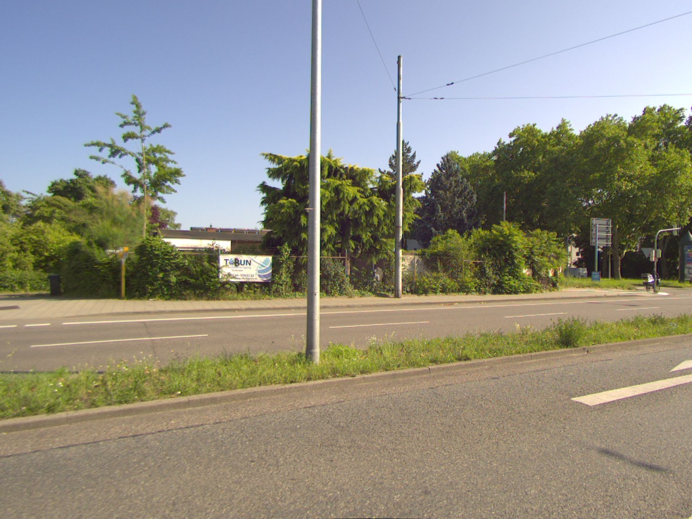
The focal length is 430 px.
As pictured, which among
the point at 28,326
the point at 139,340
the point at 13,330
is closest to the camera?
the point at 139,340

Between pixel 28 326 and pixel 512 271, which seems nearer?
pixel 28 326

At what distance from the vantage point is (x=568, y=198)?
151ft

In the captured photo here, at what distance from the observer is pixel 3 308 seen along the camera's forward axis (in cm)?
1395

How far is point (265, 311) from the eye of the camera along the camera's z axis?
14.5m

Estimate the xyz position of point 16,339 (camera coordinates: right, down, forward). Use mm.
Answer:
(-6283, 1476, 8616)

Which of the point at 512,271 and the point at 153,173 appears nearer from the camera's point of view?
the point at 512,271

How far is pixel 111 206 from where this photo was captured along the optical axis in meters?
18.7

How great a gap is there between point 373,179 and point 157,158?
701 inches

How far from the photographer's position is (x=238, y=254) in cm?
1723

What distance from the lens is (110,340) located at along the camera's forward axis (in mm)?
8371

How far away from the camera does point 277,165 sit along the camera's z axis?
778 inches

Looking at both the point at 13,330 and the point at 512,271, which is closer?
the point at 13,330

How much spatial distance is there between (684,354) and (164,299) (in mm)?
15627

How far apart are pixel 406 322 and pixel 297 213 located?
833 cm

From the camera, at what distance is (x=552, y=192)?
4669 cm

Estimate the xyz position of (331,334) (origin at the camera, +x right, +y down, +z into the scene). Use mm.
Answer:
(-305, 1542, 9084)

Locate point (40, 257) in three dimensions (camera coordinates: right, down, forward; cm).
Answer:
(-1735, -14, 2561)

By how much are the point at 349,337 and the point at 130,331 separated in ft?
15.7

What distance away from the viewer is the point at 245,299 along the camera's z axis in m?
16.6

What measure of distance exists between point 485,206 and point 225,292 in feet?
181

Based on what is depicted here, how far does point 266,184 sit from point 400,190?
6342 mm

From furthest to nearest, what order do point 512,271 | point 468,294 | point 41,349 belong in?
point 512,271
point 468,294
point 41,349
